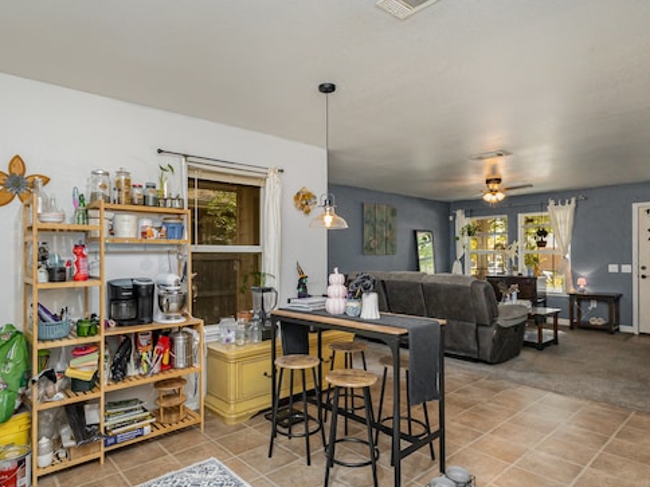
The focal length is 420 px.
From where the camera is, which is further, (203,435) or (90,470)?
(203,435)

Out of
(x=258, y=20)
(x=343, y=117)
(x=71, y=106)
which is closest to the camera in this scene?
(x=258, y=20)

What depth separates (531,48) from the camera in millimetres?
2515

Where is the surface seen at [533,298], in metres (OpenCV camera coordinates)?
(3.59, 0.96, 7.44)

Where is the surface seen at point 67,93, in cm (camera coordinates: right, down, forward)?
(-182, -106, 297)

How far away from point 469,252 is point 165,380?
7.45 meters

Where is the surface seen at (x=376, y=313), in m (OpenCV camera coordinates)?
(0.31, 0.43, 2.61)

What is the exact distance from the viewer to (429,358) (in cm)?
239

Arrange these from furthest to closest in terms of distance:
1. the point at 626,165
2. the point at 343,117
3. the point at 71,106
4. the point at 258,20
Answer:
1. the point at 626,165
2. the point at 343,117
3. the point at 71,106
4. the point at 258,20

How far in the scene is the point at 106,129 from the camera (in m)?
3.13

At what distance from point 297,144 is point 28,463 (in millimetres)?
3403

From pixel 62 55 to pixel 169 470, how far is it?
2576 millimetres

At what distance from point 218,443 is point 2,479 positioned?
1222 mm

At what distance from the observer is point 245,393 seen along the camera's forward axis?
10.8 ft

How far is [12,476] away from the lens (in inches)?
87.1

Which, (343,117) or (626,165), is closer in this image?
(343,117)

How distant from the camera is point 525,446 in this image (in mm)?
2919

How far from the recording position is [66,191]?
2.93 m

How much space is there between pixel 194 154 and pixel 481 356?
387 cm

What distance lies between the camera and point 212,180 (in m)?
3.83

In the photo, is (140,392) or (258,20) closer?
(258,20)

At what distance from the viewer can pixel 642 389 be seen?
416 cm

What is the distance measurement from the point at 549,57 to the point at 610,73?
54 cm
